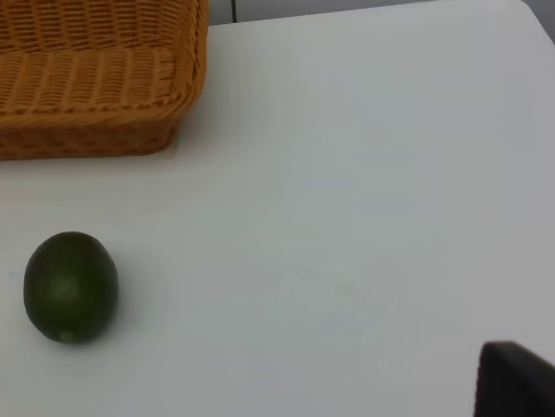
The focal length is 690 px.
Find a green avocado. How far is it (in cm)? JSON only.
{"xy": [71, 286], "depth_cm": 40.8}
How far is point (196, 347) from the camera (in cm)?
42.7
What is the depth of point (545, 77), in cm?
56.8
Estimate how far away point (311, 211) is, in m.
0.494
